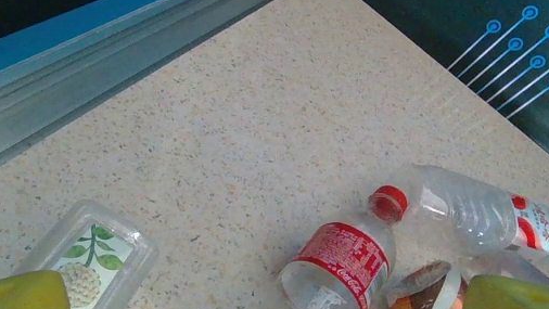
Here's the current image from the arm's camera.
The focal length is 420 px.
Q: A point further along the ray from the red-label bottle @ (336,274) past the white-cap bottle @ (486,213) lies on which side of the white-cap bottle @ (486,213), left or right? Answer in JSON.
A: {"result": "right"}
Q: For a person standing where the camera is and facing the same way, which hand, left or right, is nearer to the white-cap bottle @ (486,213)? Answer in JSON.
A: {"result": "right"}
Q: If you spun the picture half a turn, which of the white-cap bottle @ (486,213) or the red-label bottle @ (336,274) would sit higher in the frame? Answer in JSON.
A: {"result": "the red-label bottle"}
